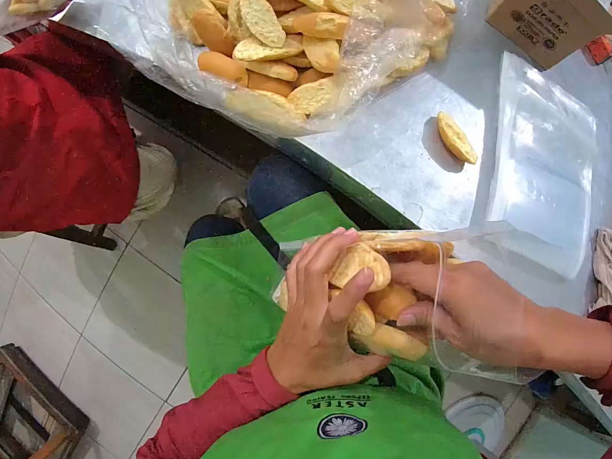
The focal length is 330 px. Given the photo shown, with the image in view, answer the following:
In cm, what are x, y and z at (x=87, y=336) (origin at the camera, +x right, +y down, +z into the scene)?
(-79.8, 37.7, 96.5)

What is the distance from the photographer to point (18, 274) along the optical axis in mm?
955

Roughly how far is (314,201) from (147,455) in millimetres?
377

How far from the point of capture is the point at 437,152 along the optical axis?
393 millimetres

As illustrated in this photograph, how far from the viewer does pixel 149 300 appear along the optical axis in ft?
3.307

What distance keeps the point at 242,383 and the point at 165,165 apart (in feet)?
1.571

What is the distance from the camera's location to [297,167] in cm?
44.1

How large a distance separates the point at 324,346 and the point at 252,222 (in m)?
0.257

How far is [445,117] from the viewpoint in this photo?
38.8 centimetres

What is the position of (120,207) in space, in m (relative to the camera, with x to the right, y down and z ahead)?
(-0.365, -0.051, 0.581)

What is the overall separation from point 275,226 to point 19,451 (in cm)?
183.6

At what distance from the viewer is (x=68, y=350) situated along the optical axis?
94.9cm

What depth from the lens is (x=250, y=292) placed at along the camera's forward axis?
1.573 feet

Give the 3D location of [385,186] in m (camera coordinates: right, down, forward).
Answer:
(0.095, -0.052, 0.385)

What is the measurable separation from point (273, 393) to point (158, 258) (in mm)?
871

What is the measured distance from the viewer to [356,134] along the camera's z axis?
388 millimetres

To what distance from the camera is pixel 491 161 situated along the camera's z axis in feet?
1.293
